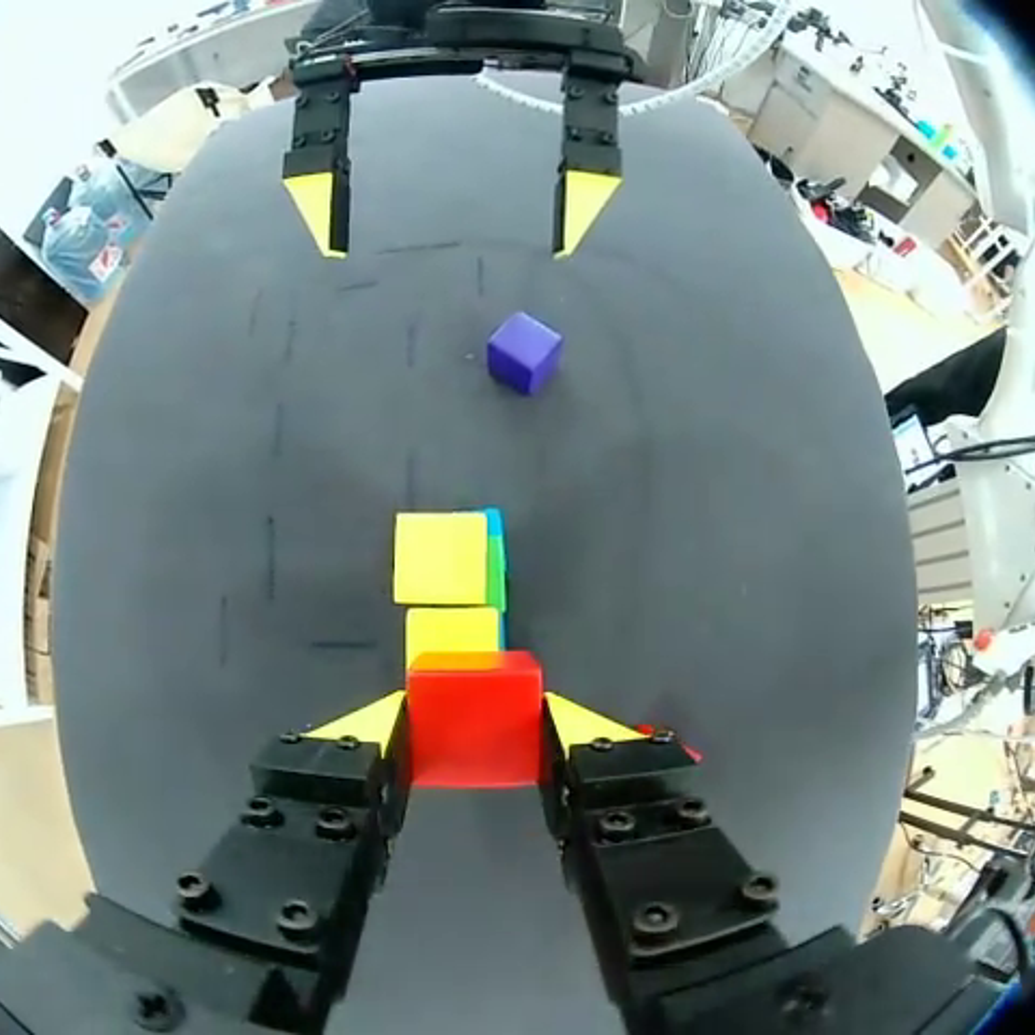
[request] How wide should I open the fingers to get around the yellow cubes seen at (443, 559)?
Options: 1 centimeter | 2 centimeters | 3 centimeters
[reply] 3 centimeters
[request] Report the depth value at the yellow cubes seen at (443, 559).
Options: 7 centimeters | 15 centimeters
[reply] 15 centimeters
